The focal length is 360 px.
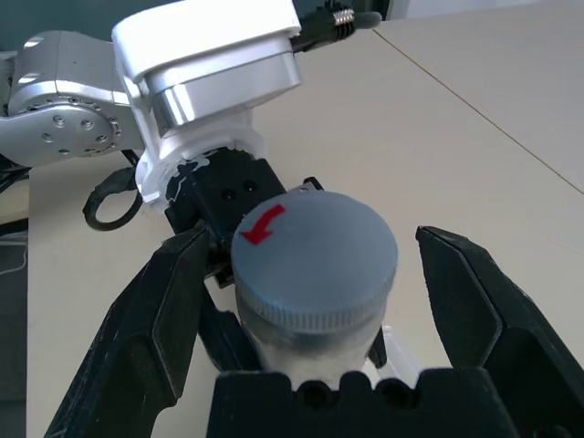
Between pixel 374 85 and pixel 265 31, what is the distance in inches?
20.83

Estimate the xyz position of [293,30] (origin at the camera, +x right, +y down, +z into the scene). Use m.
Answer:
(0.002, -0.066, 0.125)

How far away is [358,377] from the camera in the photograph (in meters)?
0.06

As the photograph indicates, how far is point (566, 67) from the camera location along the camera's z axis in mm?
675

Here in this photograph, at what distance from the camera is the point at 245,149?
17.1 centimetres

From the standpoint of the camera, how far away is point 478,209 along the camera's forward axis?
1.345 ft

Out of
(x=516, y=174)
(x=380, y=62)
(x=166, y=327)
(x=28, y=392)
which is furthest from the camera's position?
(x=380, y=62)

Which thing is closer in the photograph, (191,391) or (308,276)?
(308,276)

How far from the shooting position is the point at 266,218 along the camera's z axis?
4.89 inches

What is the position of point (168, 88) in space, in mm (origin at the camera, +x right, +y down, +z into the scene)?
(-39, -43, 119)

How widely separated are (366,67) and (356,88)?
0.08 metres

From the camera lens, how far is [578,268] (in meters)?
0.36

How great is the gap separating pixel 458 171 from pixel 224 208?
395 mm

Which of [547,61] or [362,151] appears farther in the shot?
[547,61]

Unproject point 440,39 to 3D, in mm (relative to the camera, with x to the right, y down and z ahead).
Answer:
(322, -376, 748)

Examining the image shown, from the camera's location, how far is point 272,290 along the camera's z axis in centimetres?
10.5

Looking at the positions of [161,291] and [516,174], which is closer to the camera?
[161,291]

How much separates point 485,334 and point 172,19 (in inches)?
4.81

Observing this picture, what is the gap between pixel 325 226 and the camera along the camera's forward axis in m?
0.12

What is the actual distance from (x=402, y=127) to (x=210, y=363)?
1.342ft

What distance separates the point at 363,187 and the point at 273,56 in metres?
0.32

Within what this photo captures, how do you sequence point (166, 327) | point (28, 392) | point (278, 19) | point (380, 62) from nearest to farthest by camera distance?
point (166, 327) < point (278, 19) < point (28, 392) < point (380, 62)

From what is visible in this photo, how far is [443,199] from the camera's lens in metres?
0.42
